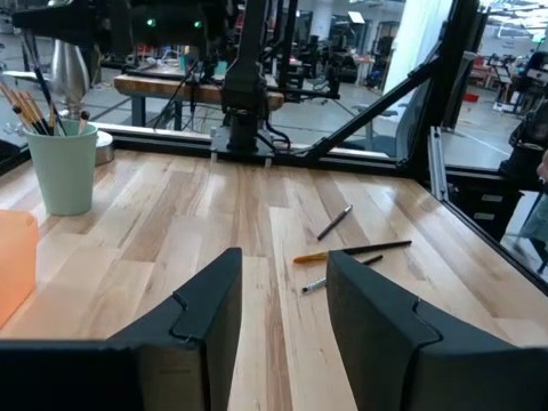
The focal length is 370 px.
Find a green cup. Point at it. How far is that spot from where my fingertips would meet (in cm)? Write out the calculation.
Where the fingertips would meet: pixel (289, 275), depth ≈ 11.0 cm
Green cup: pixel (63, 154), depth ≈ 43.6 cm
Forward = object depth − fingertip depth = 43.6 − 11.0 = 32.6 cm
Right of the fingertips ≈ -23.7 cm
Down from the fingertips ≈ -8.5 cm
Total distance = √(forward² + right² + down²) = √(32.6² + (-23.7)² + (-8.5)²) = 41.2 cm
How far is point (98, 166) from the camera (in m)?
0.658
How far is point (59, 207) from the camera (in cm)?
47.2
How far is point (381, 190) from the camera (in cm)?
70.2
